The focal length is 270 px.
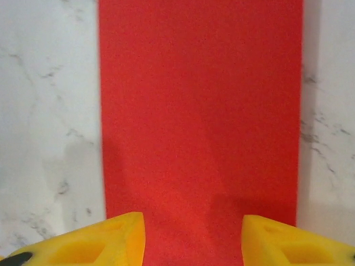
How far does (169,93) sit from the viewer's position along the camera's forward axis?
115 millimetres

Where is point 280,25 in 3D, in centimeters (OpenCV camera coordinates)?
(3.4, -3.6, 8.5)

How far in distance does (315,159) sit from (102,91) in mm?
105

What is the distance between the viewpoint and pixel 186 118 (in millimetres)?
111

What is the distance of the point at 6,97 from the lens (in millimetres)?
204

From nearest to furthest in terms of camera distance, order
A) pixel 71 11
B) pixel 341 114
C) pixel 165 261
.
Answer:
pixel 341 114 → pixel 165 261 → pixel 71 11

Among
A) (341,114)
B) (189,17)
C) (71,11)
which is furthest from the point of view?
(71,11)

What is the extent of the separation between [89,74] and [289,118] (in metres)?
0.107

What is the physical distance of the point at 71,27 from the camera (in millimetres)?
150

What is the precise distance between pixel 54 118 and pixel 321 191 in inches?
6.01

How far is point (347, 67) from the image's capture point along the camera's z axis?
0.249ft

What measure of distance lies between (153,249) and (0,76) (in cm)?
17.5

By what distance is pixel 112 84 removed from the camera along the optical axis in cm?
13.5

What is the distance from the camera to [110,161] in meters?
0.143

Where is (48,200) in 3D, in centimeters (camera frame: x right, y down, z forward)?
(-8.6, 4.5, 18.5)

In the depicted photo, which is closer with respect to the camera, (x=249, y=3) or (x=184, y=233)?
(x=249, y=3)

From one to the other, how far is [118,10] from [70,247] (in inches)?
4.13

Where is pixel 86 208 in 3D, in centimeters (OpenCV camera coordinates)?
(-5.3, 4.4, 16.0)

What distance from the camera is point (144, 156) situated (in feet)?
0.417

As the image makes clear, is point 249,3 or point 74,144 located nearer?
point 249,3

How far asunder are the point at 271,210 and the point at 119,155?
7.8cm

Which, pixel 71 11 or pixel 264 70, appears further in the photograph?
pixel 71 11

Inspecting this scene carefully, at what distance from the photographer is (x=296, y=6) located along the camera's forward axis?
0.082 m
